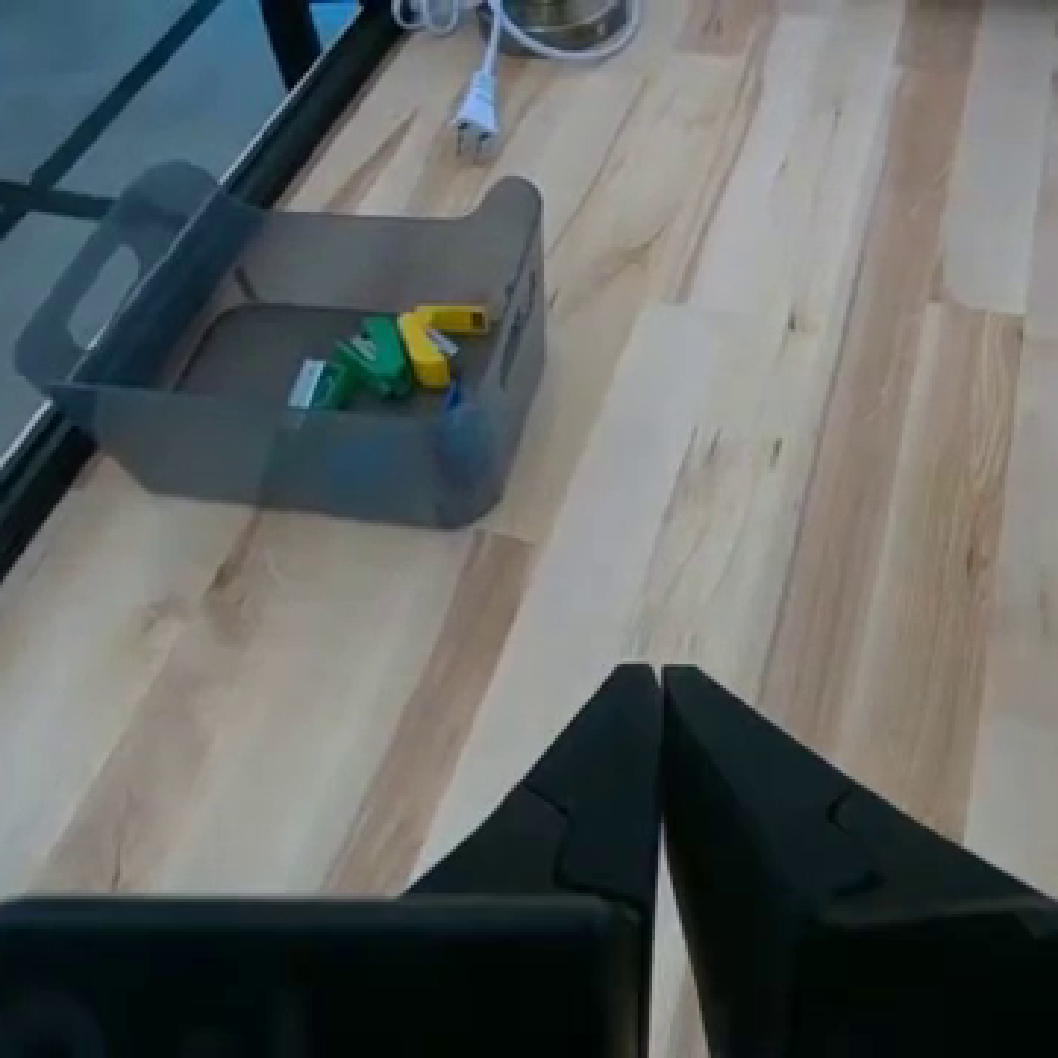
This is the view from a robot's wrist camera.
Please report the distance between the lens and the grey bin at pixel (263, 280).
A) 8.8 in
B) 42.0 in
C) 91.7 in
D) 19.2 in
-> D
